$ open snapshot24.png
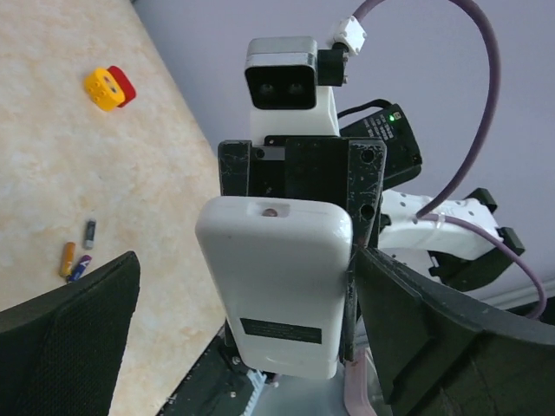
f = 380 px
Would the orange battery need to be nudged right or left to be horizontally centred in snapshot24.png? right
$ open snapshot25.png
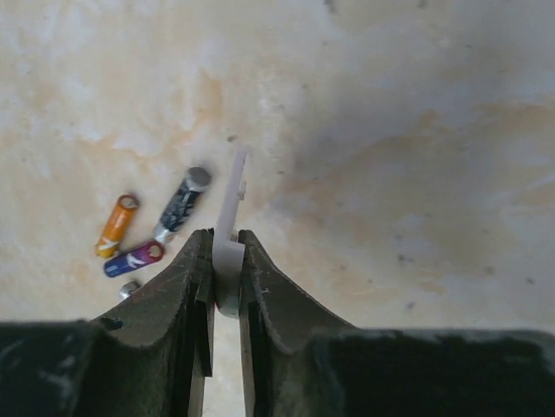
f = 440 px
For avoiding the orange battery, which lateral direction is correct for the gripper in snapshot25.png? right
